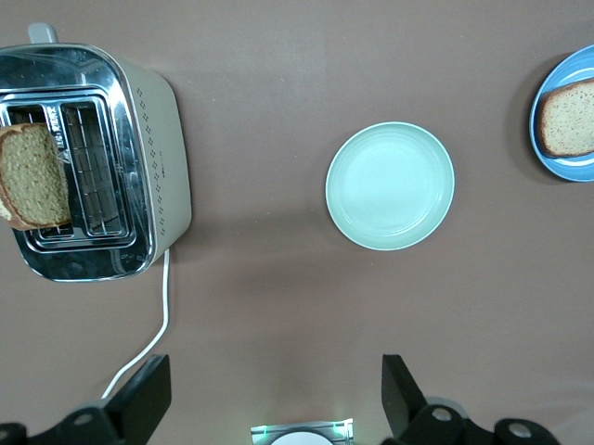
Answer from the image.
Question: If you crop this photo a little at a time from the bottom edge, which of the slice located at (33,189) or the toaster located at (108,110) gets cut off first?
Answer: the slice

Question: With the least rotation, the arm should get the slice located at (33,189) off the edge of the image. Should the camera yaw right or left?
Answer: right

